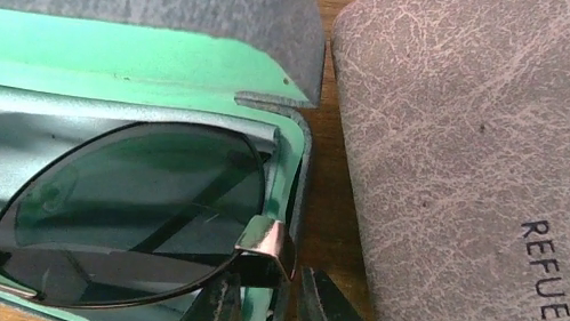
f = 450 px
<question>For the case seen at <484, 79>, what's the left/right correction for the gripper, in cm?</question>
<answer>4.0 centimeters right to line up with the case seen at <484, 79>.</answer>
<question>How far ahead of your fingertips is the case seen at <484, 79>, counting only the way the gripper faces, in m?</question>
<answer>About 0.008 meters along the axis.</answer>
